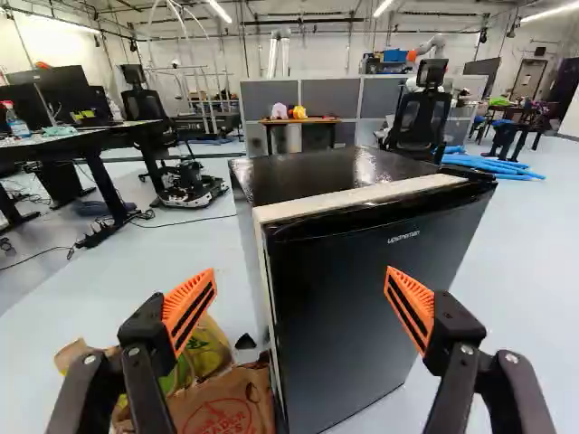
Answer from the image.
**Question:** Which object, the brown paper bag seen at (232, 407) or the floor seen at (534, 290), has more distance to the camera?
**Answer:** It's the floor.

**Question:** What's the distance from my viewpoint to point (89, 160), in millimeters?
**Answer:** Approximately 1470 millimeters.

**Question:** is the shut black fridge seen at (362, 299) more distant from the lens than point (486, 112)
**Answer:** No

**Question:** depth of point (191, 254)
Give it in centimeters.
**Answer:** Somewhere near 149.1 centimeters.

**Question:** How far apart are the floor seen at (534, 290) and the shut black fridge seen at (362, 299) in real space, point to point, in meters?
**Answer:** About 1.415 meters, straight-line.

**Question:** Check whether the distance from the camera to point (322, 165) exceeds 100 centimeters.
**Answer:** No

